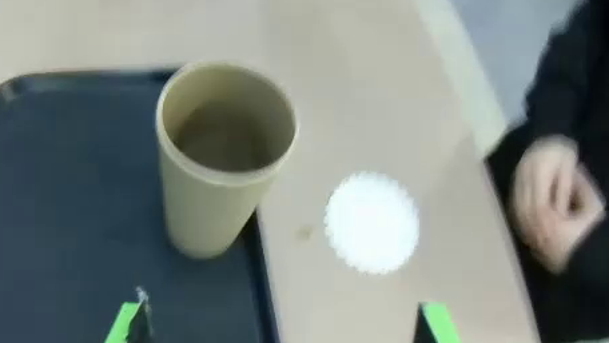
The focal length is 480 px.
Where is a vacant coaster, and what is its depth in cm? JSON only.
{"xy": [371, 215], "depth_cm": 47.0}
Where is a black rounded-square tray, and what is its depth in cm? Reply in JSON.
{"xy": [63, 232], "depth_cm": 38.8}
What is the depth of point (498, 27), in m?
2.114
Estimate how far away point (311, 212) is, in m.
0.456
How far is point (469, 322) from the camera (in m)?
0.440
